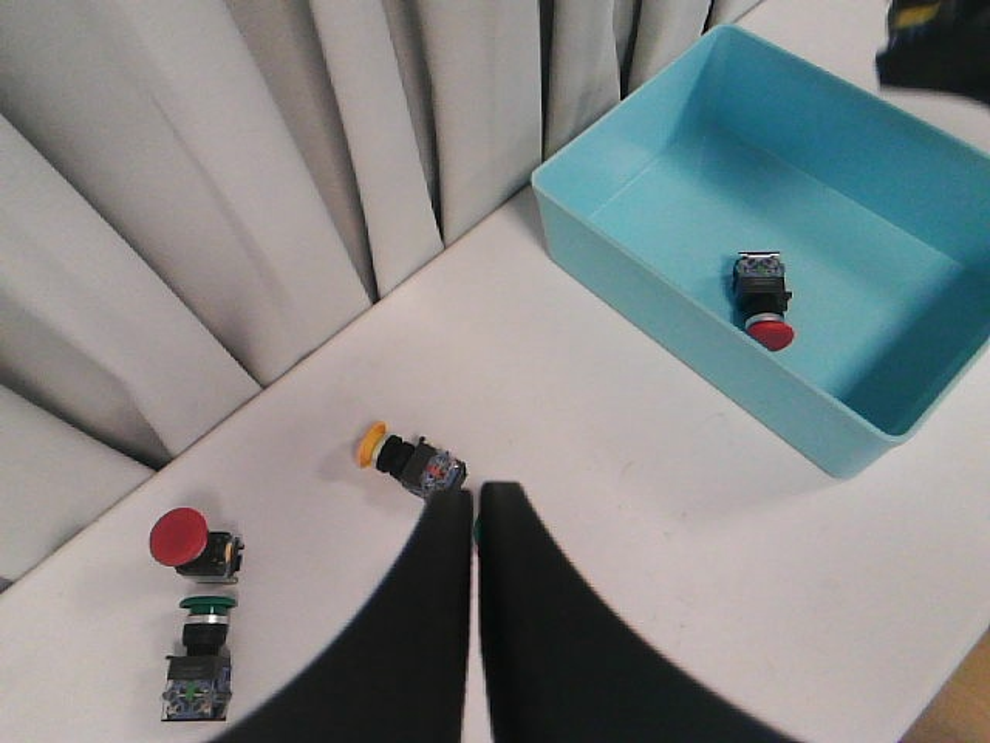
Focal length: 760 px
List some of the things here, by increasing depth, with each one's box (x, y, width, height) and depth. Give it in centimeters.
gray curtain: [0, 0, 758, 579]; 44.2 cm
blue plastic bin: [534, 26, 456, 451]; 64.8 cm

